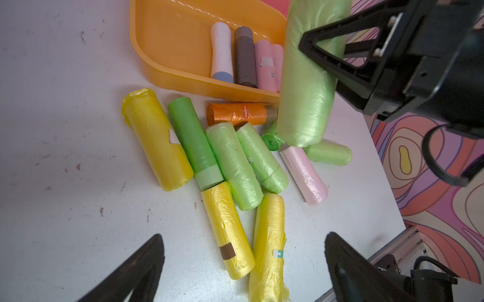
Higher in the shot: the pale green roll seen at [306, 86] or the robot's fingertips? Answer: the pale green roll seen at [306, 86]
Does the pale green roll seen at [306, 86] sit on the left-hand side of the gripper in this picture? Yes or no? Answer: no
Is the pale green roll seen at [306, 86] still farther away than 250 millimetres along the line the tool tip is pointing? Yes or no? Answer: no
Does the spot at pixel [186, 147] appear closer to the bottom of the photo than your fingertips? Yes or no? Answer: no
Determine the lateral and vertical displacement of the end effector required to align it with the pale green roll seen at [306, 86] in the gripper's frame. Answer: 63 millimetres to the right / 63 millimetres up
